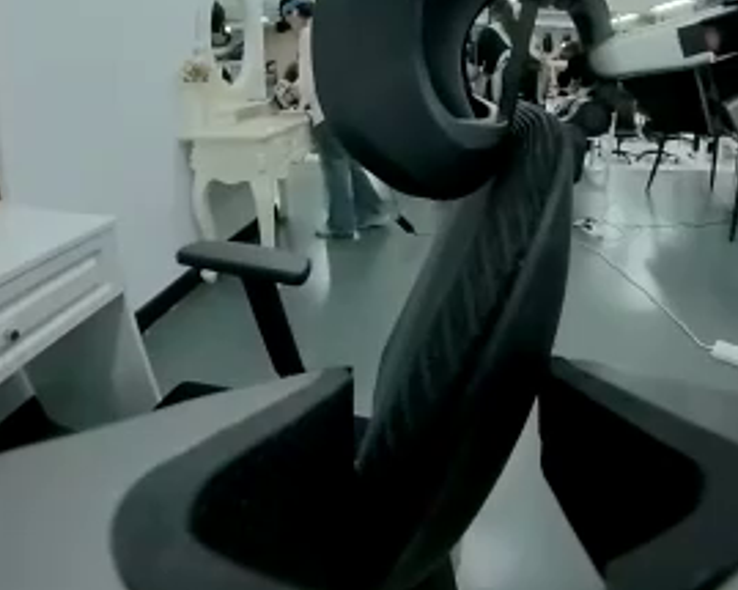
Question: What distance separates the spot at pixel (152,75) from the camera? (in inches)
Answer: approximately 59.9 in

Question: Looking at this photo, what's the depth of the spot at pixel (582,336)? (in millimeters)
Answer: approximately 1715 mm

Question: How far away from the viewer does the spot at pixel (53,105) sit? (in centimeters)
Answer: approximately 108.0 cm

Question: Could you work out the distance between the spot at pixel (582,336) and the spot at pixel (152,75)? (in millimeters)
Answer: approximately 2170 mm

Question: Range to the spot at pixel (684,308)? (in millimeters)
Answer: approximately 1730 mm

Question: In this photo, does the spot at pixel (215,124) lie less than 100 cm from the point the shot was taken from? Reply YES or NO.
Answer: NO

